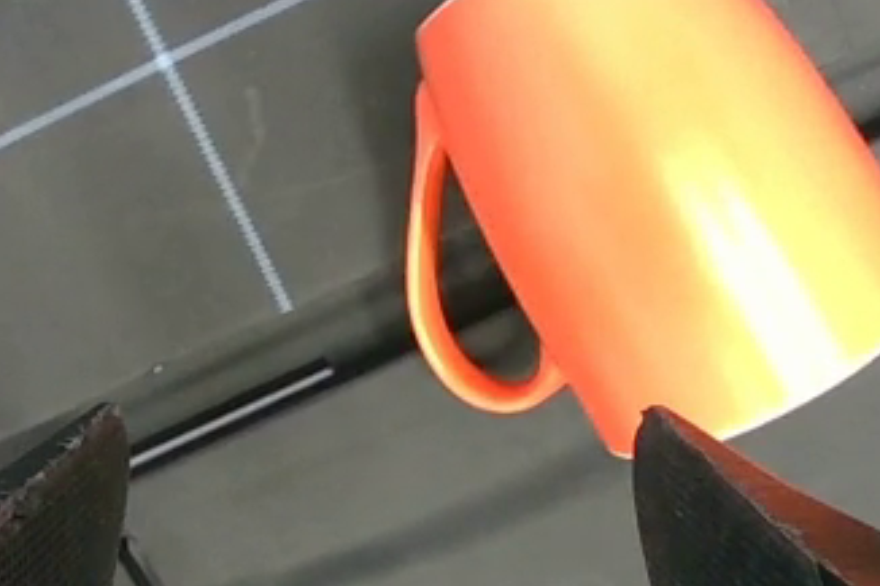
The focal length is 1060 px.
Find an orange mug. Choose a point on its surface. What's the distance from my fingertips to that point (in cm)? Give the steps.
Where the fingertips would meet: at (378, 446), depth: about 14.9 cm
Orange mug: at (708, 249), depth: about 20.2 cm
Ahead = object depth - fingertip depth = 20.2 - 14.9 = 5.3 cm
Right of the fingertips: about 6.2 cm
Down from the fingertips: about -3.1 cm
Total distance = sqrt(ahead^2 + right^2 + down^2) = sqrt(5.3^2 + 6.2^2 + (-3.1)^2) = 8.7 cm
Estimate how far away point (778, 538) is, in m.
0.099
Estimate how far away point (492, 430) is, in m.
0.291
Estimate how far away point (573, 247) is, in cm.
21.3
